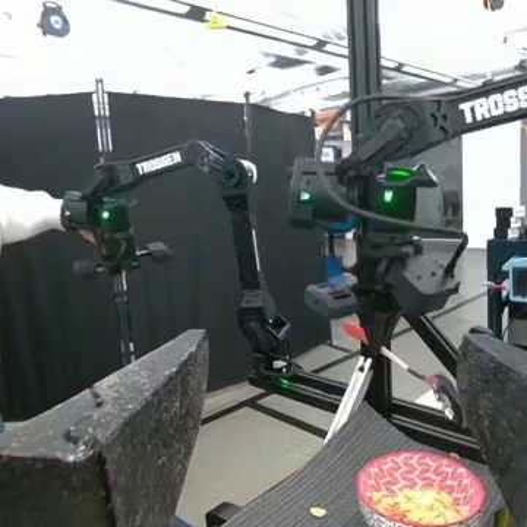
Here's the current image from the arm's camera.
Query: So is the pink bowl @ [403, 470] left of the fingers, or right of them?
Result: right
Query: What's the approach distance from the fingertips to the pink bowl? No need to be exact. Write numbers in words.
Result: twenty-nine centimetres
